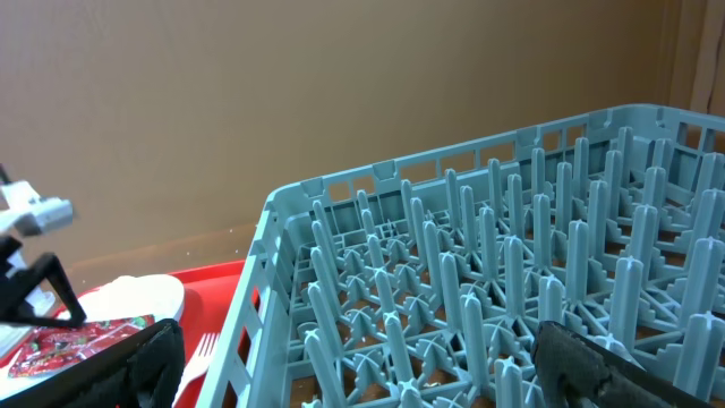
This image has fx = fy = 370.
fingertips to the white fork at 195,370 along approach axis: 6.9 in
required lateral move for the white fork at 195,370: left
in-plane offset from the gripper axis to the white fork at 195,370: 6.1 in left, then 8.5 in down
